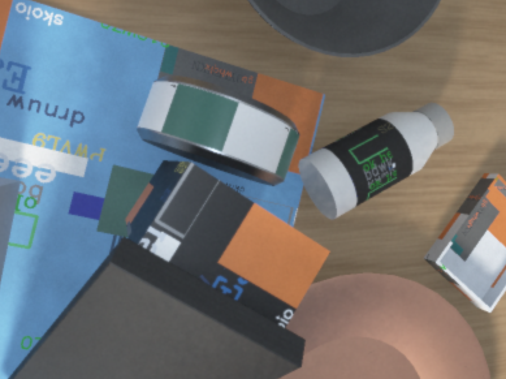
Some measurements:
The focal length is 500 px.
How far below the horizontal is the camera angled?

74°

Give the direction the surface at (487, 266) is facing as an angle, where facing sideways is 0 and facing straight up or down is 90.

90°

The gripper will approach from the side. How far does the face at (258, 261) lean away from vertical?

90°

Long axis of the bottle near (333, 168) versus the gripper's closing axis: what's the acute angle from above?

26°

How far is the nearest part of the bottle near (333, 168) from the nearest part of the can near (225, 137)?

19 millimeters

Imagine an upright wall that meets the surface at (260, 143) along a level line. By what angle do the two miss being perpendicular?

19°

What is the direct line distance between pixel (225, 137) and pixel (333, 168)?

89 millimeters

